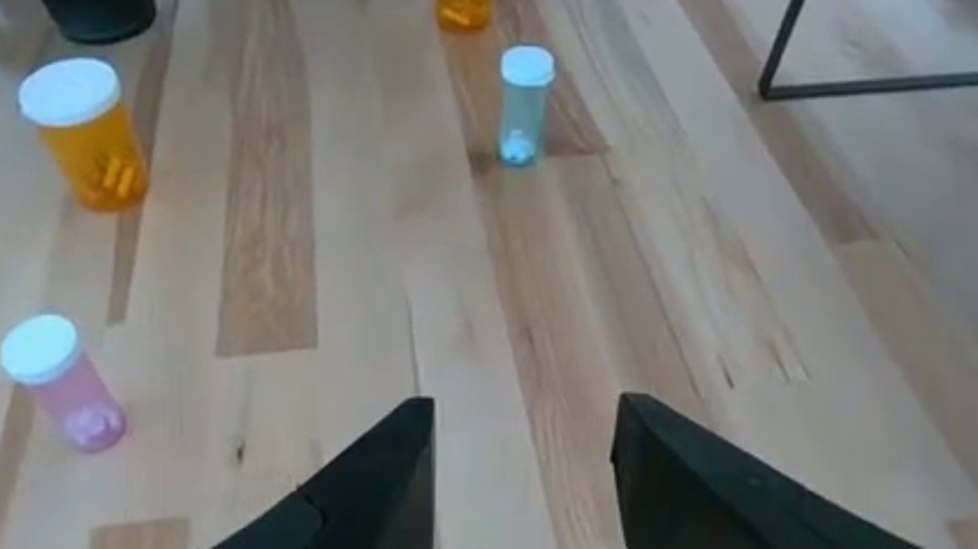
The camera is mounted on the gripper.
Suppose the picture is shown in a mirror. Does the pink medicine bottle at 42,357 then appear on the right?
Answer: Yes
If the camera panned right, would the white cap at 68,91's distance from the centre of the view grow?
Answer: Yes
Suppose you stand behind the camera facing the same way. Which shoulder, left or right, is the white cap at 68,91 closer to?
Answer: Left
